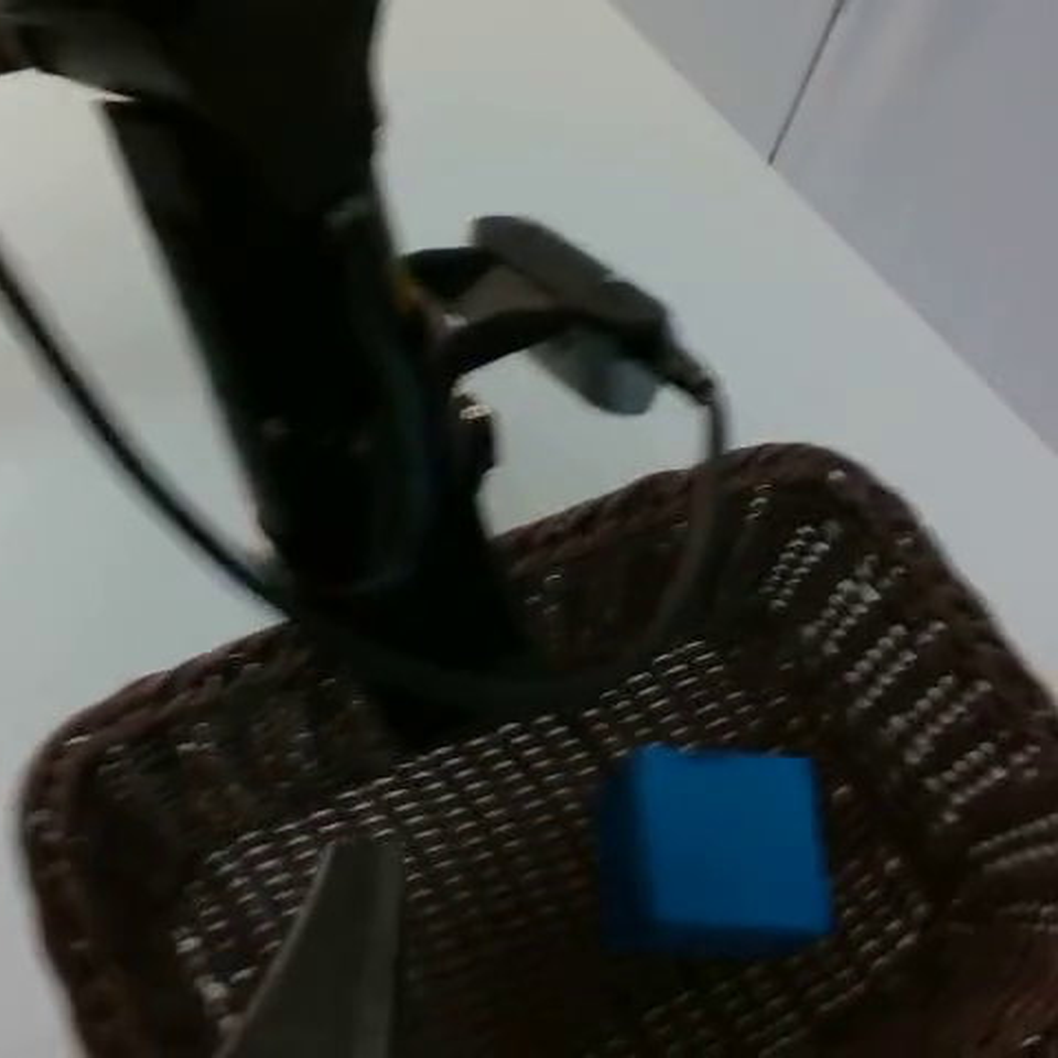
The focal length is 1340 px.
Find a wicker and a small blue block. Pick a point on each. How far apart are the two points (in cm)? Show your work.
Wicker: at (184, 805), depth ~ 44.8 cm
Small blue block: at (713, 869), depth ~ 43.0 cm
Difference across the image ~ 17.2 cm
Depth difference = 44.8 - 43.0 = 1.8 cm
Total distance = sqrt(difference across the image**2 + depth difference**2) = sqrt(17.2**2 + 1.8**2) = 17.3 cm
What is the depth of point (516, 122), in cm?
73.7
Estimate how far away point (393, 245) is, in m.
0.305
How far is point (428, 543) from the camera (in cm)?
35.7
